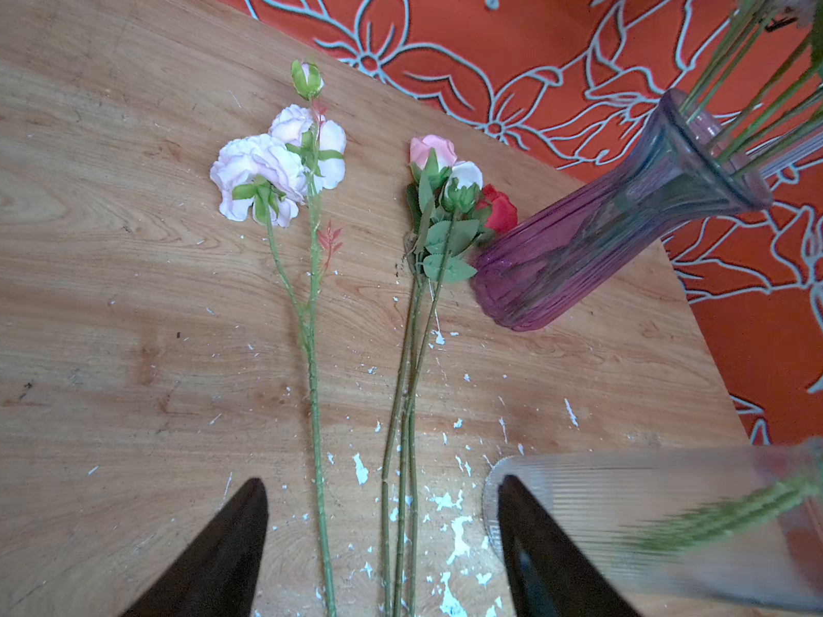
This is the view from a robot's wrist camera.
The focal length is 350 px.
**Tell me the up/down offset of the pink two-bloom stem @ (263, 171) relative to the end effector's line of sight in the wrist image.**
Up by 4.7 cm.

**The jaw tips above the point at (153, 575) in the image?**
Yes.

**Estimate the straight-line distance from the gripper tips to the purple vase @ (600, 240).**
28.6 cm.

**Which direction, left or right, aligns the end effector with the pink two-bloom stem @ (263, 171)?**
Left.

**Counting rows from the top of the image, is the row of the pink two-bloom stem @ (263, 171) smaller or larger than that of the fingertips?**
Smaller.

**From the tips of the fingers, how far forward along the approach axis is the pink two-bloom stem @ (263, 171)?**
23.2 cm.

